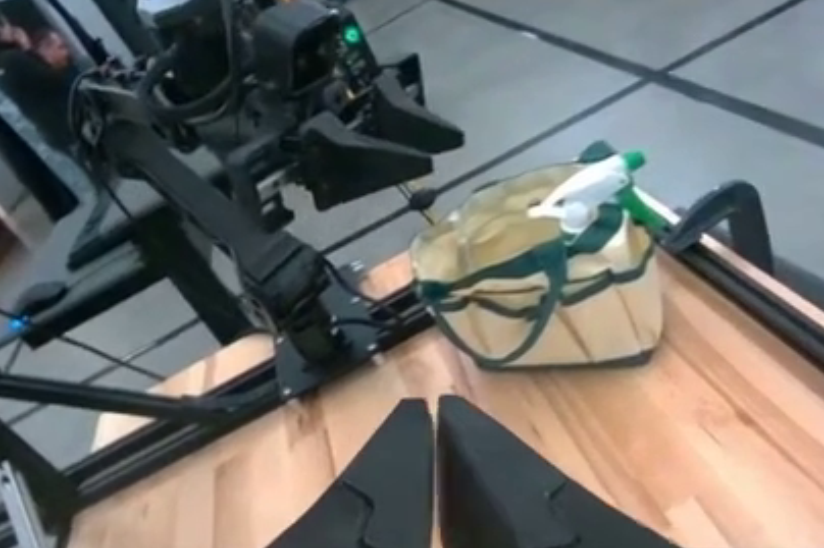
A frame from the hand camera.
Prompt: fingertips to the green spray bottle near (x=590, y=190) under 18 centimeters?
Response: No

